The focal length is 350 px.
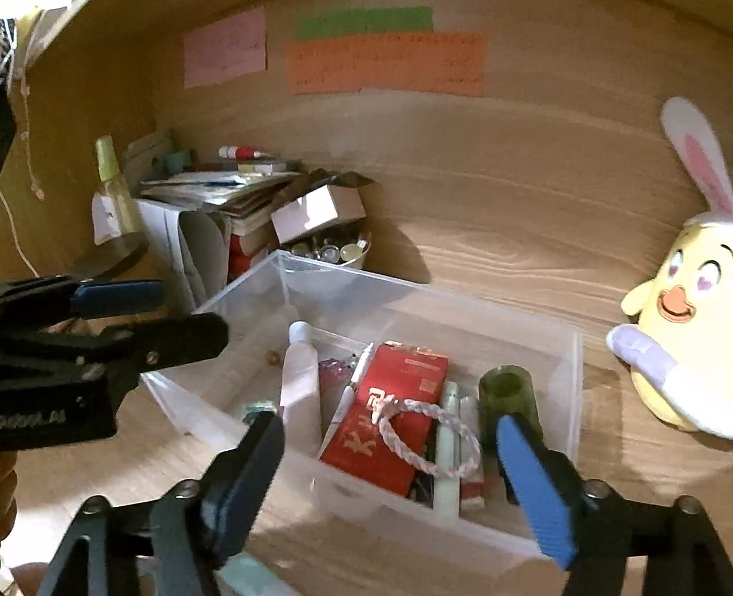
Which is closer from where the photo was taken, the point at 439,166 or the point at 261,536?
the point at 261,536

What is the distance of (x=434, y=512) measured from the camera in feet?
0.40

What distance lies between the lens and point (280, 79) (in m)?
0.34

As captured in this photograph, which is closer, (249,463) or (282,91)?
(249,463)

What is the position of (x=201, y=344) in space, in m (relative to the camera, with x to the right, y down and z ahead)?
(-0.066, 0.017, 0.130)

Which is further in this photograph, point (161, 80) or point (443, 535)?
point (161, 80)

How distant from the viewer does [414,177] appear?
13.75 inches

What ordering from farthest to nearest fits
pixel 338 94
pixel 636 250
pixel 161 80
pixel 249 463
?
pixel 161 80
pixel 338 94
pixel 636 250
pixel 249 463

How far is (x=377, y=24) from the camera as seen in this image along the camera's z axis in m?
0.27

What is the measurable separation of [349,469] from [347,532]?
4.4 cm

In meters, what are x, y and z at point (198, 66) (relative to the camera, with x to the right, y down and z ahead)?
(-0.230, -0.318, 0.363)

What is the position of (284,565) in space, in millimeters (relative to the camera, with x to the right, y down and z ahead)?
(-52, 155, 160)

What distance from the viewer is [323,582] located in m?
0.15

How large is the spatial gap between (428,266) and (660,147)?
0.28 metres

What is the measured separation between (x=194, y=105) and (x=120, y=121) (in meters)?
0.12

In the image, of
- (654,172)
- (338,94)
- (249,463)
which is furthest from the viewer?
(338,94)

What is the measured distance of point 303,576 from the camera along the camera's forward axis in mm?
155

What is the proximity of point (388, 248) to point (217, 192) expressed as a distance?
7.84 inches

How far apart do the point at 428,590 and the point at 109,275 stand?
32.1 centimetres

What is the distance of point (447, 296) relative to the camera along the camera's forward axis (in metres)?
0.25

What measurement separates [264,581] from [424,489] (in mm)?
111

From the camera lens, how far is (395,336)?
295 millimetres

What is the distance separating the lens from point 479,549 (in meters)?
0.13
